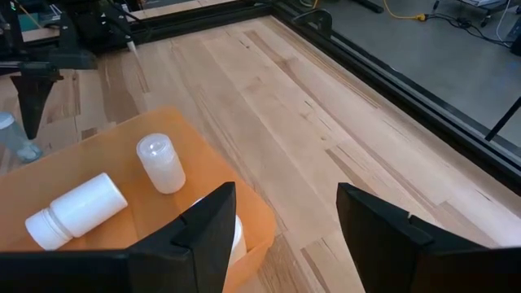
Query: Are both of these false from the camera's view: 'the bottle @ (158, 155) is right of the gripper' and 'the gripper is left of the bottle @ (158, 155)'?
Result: yes
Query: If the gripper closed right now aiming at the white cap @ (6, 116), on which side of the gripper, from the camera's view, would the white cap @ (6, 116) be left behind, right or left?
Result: left
